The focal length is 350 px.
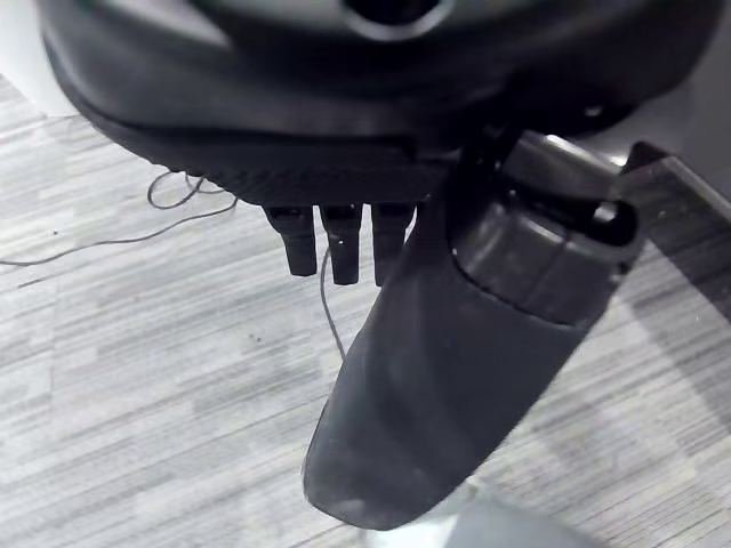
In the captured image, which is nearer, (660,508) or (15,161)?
(660,508)

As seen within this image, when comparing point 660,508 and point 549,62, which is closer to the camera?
point 549,62

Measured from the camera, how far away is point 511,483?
574 mm

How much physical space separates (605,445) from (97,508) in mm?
843

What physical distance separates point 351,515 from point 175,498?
602 millimetres

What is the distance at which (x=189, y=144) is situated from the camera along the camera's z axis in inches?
2.19

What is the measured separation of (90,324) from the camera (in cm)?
70.5

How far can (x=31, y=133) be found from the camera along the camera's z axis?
1033mm

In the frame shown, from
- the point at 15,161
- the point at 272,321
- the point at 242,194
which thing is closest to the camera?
the point at 242,194

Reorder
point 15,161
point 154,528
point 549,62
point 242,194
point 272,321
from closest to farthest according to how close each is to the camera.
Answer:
point 549,62 → point 242,194 → point 154,528 → point 272,321 → point 15,161

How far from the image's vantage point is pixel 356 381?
0.088 m

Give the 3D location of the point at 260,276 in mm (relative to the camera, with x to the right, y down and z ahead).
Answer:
(-273, -29, 765)

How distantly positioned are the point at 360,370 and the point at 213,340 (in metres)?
0.688

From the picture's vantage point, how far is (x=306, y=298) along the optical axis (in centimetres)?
73.5

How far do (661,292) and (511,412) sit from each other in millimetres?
886

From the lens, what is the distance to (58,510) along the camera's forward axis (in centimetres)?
53.4

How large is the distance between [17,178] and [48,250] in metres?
0.335

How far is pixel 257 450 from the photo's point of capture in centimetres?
58.1

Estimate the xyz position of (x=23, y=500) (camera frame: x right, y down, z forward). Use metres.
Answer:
(-0.587, 0.342, 0.541)

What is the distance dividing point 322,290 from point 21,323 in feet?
2.077

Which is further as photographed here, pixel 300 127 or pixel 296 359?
pixel 296 359

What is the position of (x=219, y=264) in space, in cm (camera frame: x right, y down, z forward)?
(-37.3, -5.8, 78.3)

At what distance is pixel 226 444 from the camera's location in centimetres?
58.5
